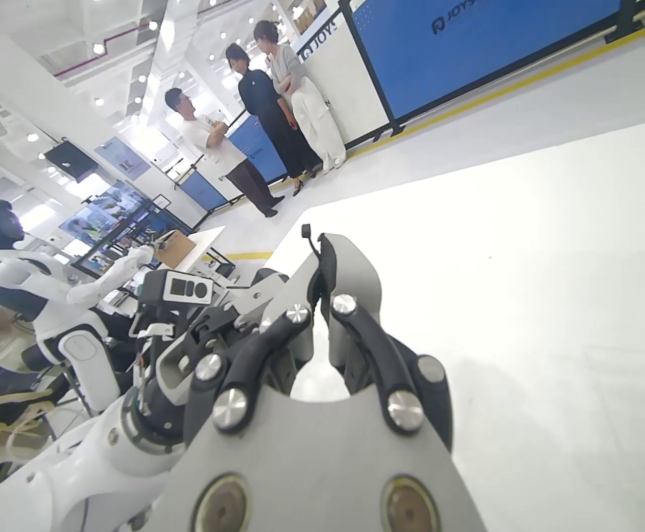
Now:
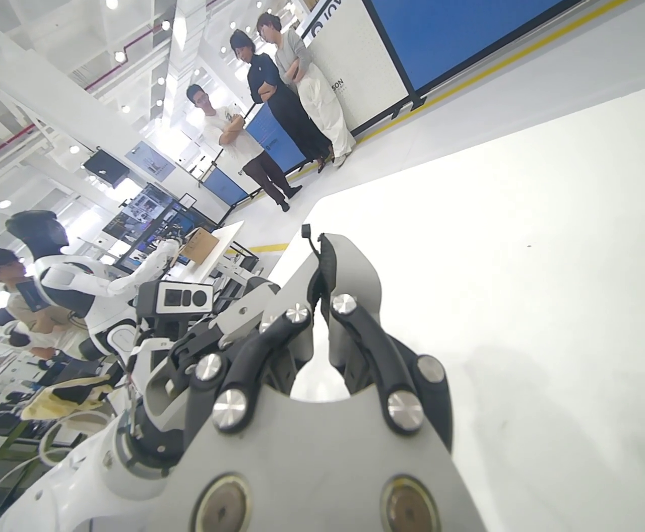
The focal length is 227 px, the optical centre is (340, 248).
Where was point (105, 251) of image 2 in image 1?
[58, 249]
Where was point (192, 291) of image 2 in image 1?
[195, 282]
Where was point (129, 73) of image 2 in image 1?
[107, 67]
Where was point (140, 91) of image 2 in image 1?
[117, 86]
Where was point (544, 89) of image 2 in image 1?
[506, 129]
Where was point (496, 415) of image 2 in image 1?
[468, 395]
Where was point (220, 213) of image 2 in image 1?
[195, 217]
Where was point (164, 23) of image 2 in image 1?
[151, 23]
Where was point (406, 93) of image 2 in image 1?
[387, 121]
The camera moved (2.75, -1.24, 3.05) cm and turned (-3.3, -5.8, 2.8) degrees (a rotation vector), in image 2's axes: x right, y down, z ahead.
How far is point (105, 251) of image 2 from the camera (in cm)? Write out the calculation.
Match in image 1: (58, 249)
Lens distortion: small
Corrected for the turn = (58, 249) rotated by (3.3, 5.8, -2.8) degrees = (110, 248)
Disparity in x = 110 - 105 = 5 px, too small to triangulate
Depth by eye: about 356.3 cm
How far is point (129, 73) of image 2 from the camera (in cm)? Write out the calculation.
Match in image 1: (107, 67)
Lens distortion: small
Corrected for the turn = (107, 67) rotated by (3.3, 5.8, -2.8) degrees = (133, 74)
Disparity in x = 133 - 129 = 4 px, too small to triangulate
Depth by eye: about 366.0 cm
